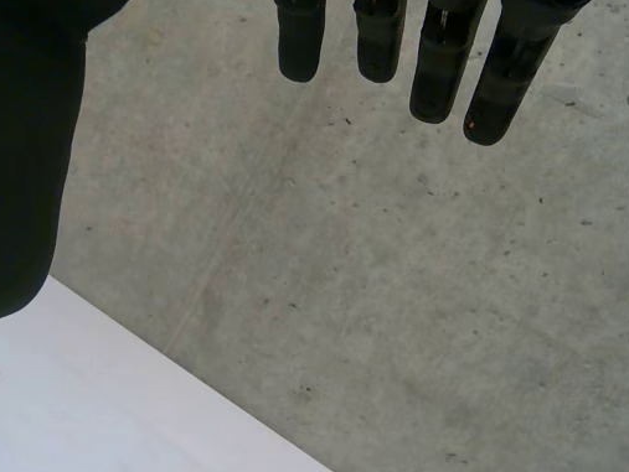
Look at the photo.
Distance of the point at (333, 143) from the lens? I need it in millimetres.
around 678 mm
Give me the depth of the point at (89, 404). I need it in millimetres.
around 506 mm
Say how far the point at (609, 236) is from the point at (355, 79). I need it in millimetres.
around 373 mm
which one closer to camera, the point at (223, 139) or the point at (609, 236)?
the point at (609, 236)
